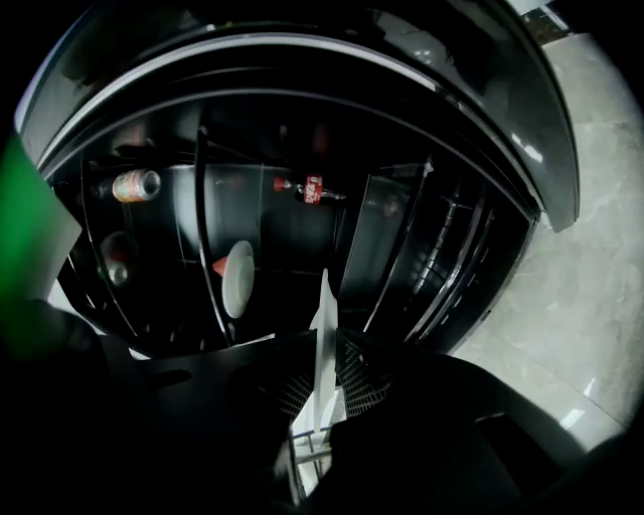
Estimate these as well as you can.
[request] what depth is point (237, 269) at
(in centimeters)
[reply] ~22.1 cm
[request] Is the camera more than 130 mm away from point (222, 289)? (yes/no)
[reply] yes
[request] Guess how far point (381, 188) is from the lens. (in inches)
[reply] ~8.8 in
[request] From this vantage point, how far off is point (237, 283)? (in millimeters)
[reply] ~222 mm
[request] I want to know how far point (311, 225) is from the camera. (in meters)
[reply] ~0.368 m
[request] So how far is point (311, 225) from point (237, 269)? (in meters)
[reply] ~0.203 m
